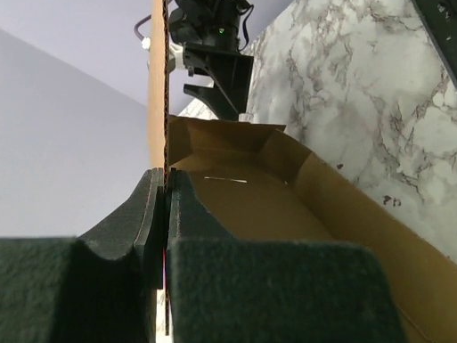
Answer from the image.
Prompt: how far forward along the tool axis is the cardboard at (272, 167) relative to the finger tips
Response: roughly 184 millimeters

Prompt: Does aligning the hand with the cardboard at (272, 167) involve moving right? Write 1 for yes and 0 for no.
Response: 1

